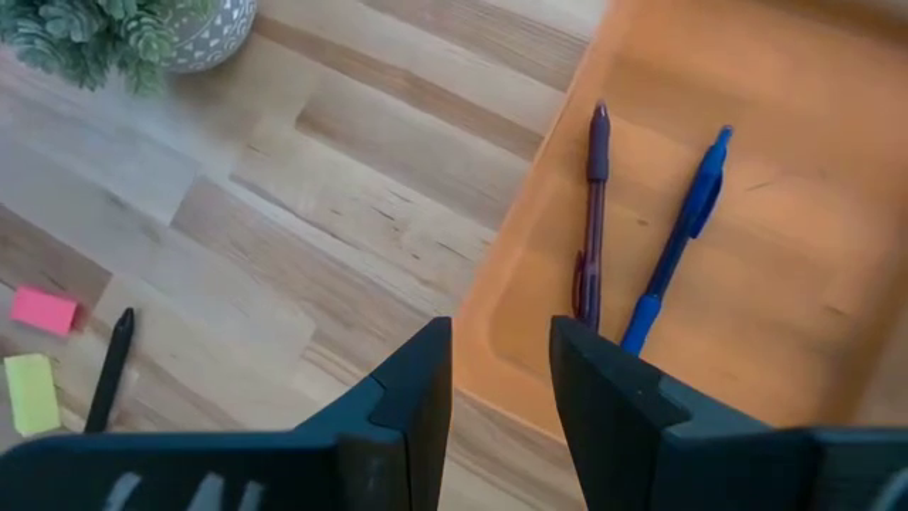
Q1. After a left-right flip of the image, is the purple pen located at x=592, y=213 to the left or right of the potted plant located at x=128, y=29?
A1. left

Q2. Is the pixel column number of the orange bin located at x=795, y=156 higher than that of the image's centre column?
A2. yes

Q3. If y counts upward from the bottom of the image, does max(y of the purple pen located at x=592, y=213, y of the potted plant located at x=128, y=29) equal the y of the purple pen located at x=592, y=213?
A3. no

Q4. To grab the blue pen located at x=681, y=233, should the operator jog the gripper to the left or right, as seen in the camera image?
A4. right

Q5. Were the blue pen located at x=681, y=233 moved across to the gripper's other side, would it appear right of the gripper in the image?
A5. no

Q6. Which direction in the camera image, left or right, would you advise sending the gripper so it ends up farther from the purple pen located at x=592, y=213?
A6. left

